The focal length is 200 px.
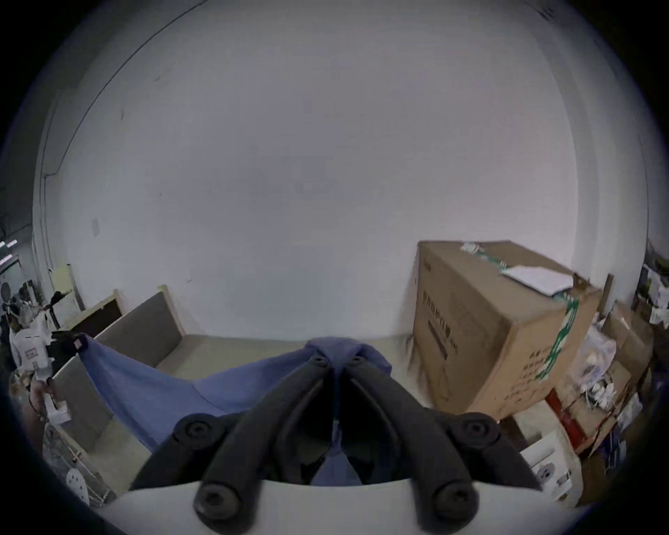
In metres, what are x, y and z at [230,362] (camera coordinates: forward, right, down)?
(0.876, -0.547, 0.499)

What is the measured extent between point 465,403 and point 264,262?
95.9cm

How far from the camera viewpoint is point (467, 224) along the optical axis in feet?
2.536

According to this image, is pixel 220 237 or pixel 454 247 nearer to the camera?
pixel 454 247

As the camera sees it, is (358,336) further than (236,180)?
Yes

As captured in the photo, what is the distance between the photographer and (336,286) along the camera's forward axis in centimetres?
92.5

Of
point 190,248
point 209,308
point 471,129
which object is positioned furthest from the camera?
point 209,308

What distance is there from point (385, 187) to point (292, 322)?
0.798m

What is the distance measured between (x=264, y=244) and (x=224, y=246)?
23.0 cm

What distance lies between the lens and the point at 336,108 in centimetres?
65.4

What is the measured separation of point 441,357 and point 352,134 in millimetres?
926

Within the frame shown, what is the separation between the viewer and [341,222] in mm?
825

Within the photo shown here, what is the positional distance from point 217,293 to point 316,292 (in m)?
0.576

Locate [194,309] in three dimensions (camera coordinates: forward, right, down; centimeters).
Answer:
(104.3, -89.3, 26.6)

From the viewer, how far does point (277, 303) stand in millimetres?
978

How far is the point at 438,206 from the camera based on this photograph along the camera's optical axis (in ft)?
2.509

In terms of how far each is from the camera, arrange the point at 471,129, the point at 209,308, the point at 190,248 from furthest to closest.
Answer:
the point at 209,308 > the point at 190,248 > the point at 471,129

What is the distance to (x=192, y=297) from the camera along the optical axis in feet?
3.327

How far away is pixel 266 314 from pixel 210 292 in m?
0.366

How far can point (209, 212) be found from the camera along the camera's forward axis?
2.741 ft

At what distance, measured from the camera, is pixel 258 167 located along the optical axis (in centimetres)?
75.9

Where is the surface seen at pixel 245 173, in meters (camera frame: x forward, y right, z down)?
(0.769, -0.400, -0.424)

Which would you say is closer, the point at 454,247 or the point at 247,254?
the point at 454,247
